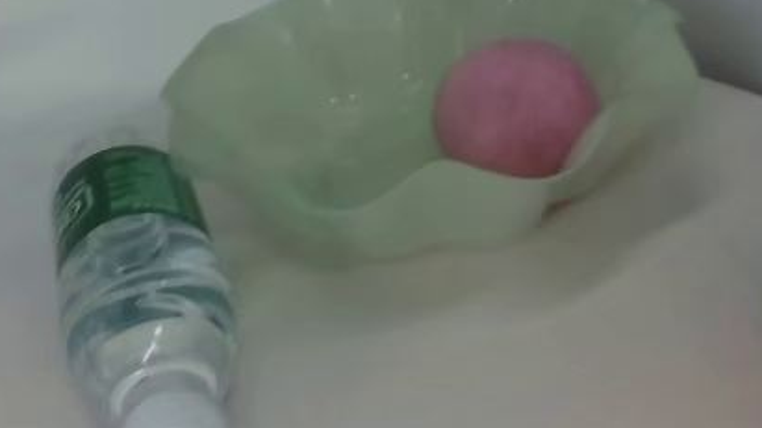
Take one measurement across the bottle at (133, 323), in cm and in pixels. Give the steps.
Physical span ≈ 5.6 cm
Edge pixels: (64, 335), (231, 307)
Span in the image = √((231 - 64)² + (335 - 307)²) = 169 px
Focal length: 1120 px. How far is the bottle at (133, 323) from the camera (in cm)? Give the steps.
Depth = focal length · physical span / span in the image = 1120 · 5.6 / 169 = 37.1 cm
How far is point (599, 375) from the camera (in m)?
0.369
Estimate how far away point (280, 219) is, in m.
0.434
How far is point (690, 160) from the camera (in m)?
0.468
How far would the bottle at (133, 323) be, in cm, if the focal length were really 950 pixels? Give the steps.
Depth = focal length · physical span / span in the image = 950 · 5.6 / 169 = 31.5 cm
